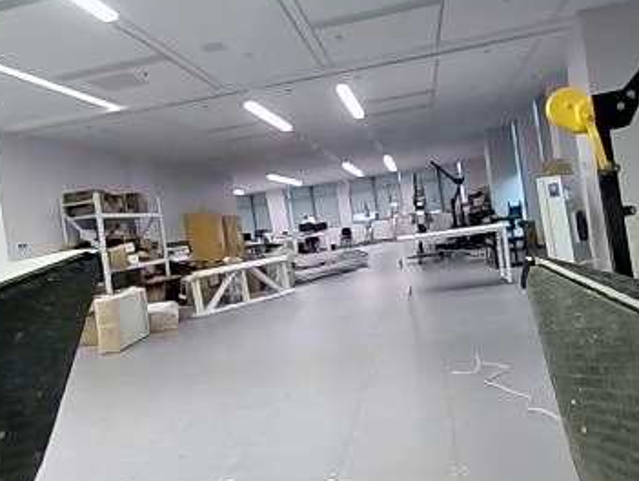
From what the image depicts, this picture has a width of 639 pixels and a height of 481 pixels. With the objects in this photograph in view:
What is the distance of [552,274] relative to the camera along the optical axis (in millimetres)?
89

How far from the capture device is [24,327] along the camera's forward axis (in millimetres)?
75

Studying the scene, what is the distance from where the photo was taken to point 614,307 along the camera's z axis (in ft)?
0.231

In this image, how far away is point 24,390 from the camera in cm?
7.6

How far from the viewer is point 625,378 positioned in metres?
0.069

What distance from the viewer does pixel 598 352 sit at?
75 mm

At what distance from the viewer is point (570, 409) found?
0.279 ft

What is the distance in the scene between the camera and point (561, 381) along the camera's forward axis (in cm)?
8.9
